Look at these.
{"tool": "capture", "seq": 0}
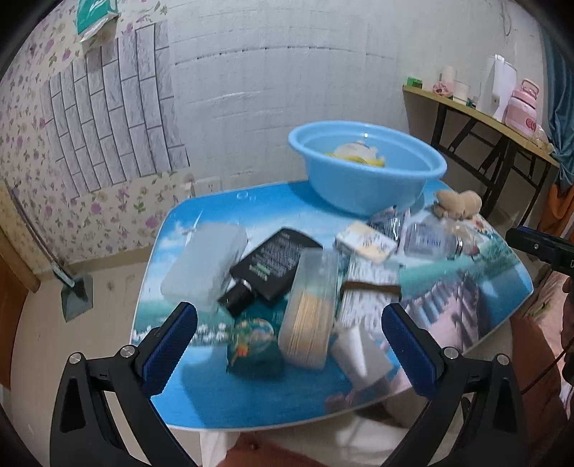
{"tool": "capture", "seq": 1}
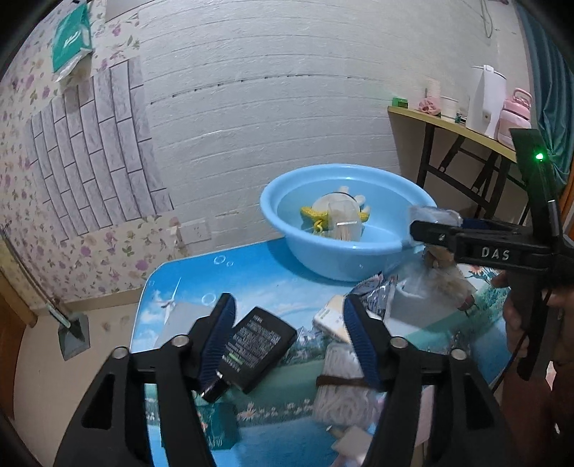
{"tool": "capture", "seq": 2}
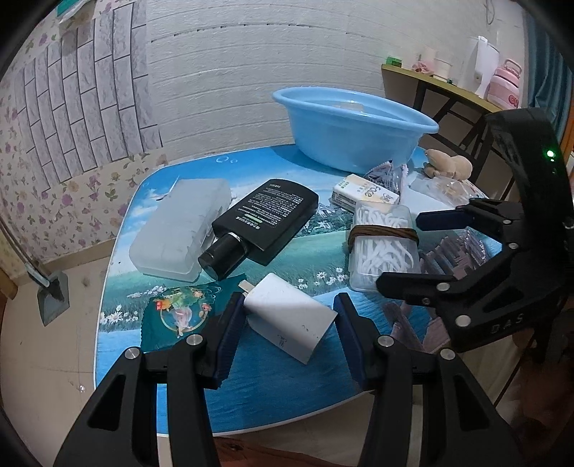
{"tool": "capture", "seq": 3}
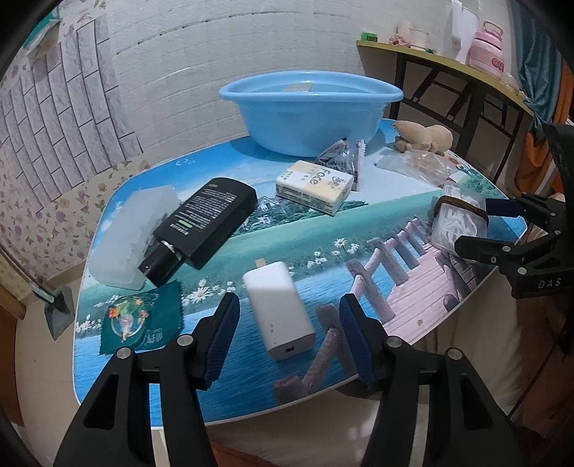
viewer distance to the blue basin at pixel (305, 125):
21.4 centimetres
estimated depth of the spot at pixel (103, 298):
14.9 centimetres
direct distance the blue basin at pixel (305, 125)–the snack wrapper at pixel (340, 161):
5.5 centimetres
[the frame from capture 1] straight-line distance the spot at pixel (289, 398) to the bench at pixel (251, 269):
19.4 centimetres
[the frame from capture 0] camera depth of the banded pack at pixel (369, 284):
18.2 centimetres
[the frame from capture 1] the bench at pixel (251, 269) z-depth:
32.4 centimetres
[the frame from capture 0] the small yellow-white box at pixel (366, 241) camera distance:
23.9 centimetres
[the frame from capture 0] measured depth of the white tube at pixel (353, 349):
13.8 centimetres
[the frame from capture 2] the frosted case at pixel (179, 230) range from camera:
16.0 centimetres
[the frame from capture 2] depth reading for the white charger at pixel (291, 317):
10.4 centimetres
